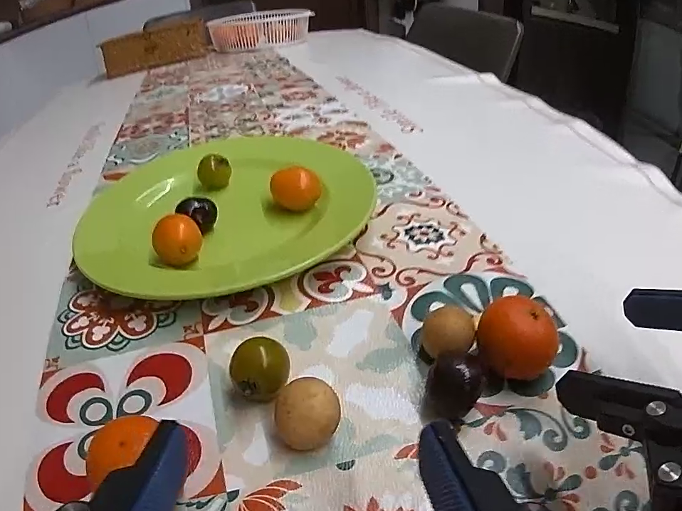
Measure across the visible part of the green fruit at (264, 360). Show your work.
Actual size ≈ 2.7 cm
Edge pixels: (239, 391), (279, 343)
Size in pixels = √((279 - 239)² + (391 - 343)²) = 62 px
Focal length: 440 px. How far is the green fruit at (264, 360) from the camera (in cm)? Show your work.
Depth = focal length × actual size / size in pixels = 440 × 2.7 / 62 = 19.2 cm
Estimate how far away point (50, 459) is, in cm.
17.6
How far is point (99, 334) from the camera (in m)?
0.235
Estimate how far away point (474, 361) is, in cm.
17.6
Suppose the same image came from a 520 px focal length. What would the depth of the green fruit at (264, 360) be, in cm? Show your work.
Depth = focal length × actual size / size in pixels = 520 × 2.7 / 62 = 22.6 cm
